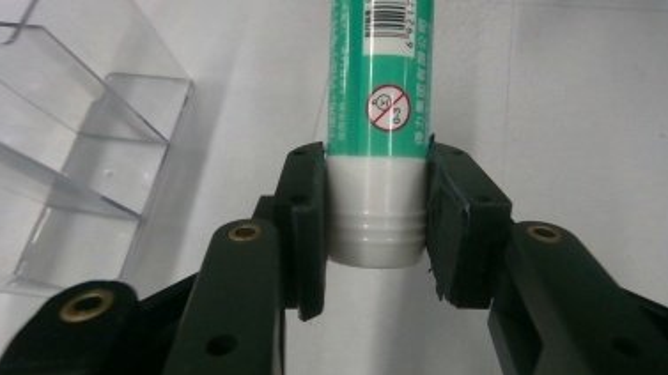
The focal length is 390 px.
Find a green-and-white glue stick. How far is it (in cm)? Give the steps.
Pixel: (381, 29)
Opposite edges: (328, 132), (427, 135)
Span in the image = sqrt((427 - 328)^2 + (135 - 132)^2) = 99 px
True span: about 2.1 cm
Distance from the camera = focal length * true span / span in the image = 390 * 2.1 / 99 = 8.3 cm
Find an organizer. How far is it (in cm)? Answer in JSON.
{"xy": [82, 85], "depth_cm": 16.4}
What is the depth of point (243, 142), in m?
0.199
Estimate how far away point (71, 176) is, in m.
0.204
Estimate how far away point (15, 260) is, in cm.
19.1
